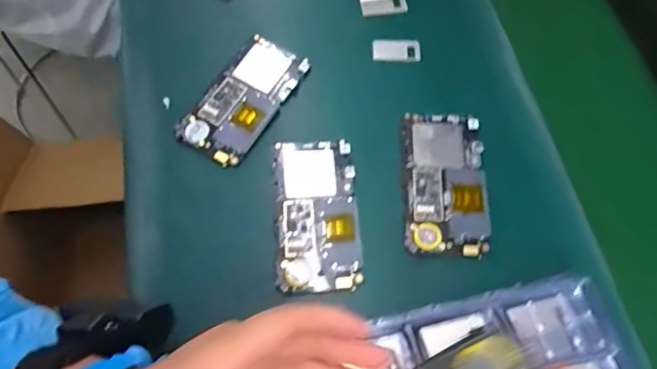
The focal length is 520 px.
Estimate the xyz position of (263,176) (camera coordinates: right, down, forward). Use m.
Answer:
(-0.054, -0.006, 0.430)

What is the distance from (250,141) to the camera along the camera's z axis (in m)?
0.446

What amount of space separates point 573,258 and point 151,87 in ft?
1.235

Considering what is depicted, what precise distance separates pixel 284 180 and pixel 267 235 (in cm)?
4.8

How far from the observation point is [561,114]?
749 millimetres

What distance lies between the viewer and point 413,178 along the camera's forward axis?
429 mm

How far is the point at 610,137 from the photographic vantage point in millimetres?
714

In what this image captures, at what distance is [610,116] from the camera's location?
28.38 inches

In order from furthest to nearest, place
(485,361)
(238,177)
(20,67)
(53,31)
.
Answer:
(20,67)
(53,31)
(238,177)
(485,361)

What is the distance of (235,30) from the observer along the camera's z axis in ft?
1.627

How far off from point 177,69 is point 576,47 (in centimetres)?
55.0

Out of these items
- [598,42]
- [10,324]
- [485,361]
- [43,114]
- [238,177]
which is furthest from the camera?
[43,114]

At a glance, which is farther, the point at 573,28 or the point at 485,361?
the point at 573,28

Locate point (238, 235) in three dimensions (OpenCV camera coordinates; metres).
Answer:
(-0.069, 0.040, 0.405)

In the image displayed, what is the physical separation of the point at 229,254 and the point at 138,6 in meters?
0.271

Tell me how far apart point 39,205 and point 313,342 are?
591 millimetres

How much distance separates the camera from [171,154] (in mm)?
440

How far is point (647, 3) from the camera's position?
0.732 metres

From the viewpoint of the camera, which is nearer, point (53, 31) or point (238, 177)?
point (238, 177)

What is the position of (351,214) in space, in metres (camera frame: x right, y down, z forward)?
(0.018, 0.024, 0.411)

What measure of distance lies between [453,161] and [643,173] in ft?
1.292

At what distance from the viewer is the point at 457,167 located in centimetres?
43.2

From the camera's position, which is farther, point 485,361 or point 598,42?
point 598,42
